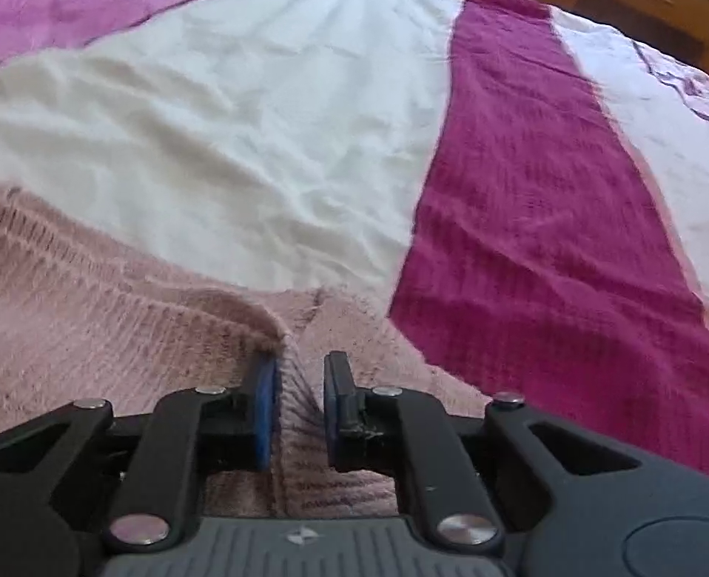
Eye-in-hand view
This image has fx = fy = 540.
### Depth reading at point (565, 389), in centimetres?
21.9 centimetres

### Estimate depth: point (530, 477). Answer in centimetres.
7.2 centimetres

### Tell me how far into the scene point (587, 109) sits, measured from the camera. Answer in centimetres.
51.8 centimetres

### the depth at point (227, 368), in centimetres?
16.2 centimetres

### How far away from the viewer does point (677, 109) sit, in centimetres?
64.1 centimetres

